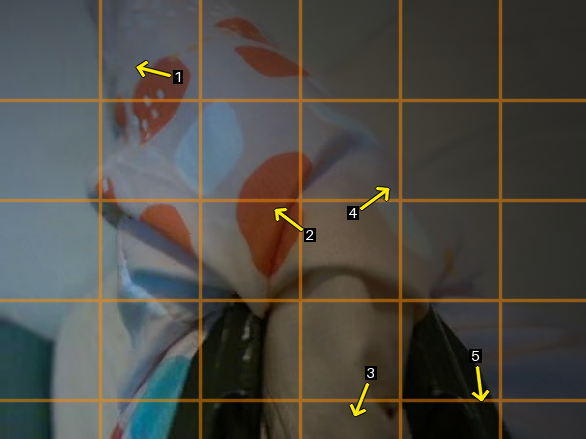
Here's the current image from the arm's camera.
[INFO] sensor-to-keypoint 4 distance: 0.085 metres
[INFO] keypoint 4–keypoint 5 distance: 0.045 metres
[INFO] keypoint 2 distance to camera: 0.076 metres
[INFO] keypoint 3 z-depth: 0.064 metres
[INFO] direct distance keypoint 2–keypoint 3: 0.040 metres
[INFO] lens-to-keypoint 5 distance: 0.066 metres
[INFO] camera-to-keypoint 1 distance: 0.146 metres
